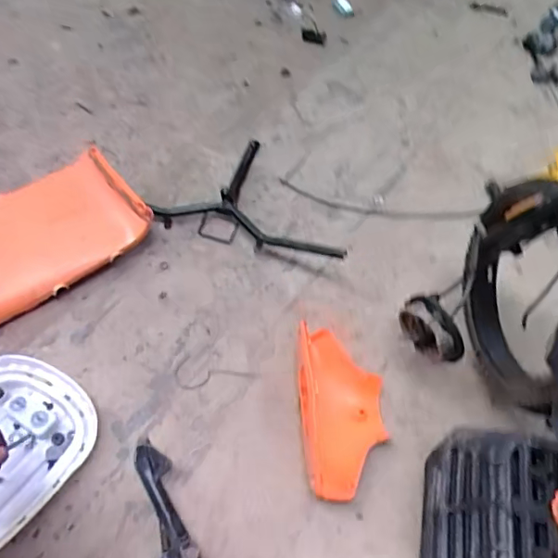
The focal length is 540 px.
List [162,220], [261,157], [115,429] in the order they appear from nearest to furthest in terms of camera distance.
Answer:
[115,429] < [162,220] < [261,157]

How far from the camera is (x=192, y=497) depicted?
0.842m

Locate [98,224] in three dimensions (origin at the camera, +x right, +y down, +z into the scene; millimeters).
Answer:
(-341, -102, 1011)

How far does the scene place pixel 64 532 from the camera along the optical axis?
790mm

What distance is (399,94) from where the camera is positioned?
1.400 metres

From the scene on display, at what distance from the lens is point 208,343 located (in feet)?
3.250

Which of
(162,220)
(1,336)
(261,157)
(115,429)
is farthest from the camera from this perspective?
(261,157)

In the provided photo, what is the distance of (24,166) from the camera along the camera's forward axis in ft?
3.993

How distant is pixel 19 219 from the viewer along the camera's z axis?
3.400 ft

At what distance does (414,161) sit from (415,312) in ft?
1.880

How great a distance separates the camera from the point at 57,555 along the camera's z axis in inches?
30.31

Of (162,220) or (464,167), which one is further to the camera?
(464,167)

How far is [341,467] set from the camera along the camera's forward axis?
84.3 centimetres

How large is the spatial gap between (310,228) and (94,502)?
675 millimetres

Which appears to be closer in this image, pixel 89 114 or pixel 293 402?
pixel 293 402

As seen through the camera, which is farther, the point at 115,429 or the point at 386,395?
the point at 386,395

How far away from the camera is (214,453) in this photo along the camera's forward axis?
886 millimetres

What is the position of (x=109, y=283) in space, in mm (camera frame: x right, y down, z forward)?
(-335, 8, 1061)

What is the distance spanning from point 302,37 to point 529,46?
72.3cm

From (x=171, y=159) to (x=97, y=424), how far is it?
623mm

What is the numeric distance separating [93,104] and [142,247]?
44.9 cm

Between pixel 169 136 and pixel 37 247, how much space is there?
44.3cm

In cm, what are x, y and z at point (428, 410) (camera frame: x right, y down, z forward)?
(26.4, 23.1, 94.4)
